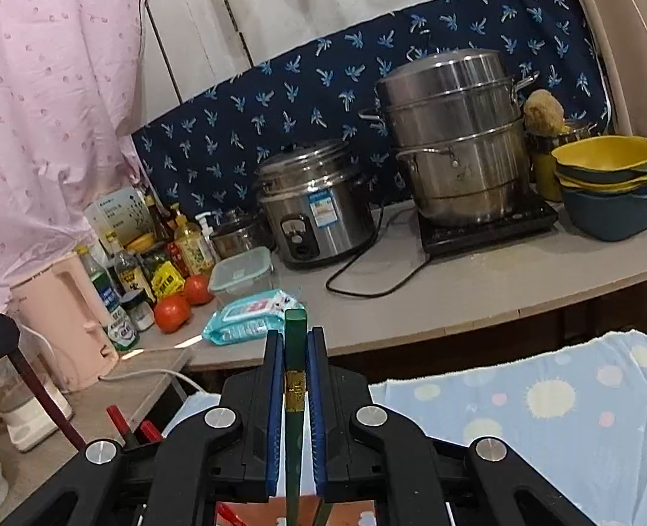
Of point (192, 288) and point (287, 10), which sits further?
point (287, 10)

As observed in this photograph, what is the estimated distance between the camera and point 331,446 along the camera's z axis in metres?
0.07

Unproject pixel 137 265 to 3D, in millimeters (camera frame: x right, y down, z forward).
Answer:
(-502, 11, 959)

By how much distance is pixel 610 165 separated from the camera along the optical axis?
0.62 m

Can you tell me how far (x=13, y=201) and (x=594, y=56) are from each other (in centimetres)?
149.8

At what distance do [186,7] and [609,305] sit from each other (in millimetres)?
1446

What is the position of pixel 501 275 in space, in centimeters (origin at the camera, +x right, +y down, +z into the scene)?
(30.2, 2.4, 60.4)

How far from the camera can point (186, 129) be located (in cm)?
110.8

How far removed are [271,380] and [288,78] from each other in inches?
41.16

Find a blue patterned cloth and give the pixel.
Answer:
[573,426]

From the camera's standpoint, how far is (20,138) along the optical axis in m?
0.73

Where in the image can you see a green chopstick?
(294, 426)

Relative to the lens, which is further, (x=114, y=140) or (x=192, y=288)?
(x=114, y=140)

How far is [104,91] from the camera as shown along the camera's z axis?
3.203 ft

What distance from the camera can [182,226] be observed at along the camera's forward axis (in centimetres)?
103.9

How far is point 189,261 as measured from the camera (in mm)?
1044

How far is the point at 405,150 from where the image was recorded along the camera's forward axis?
27.81 inches

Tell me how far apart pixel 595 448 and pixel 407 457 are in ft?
1.22
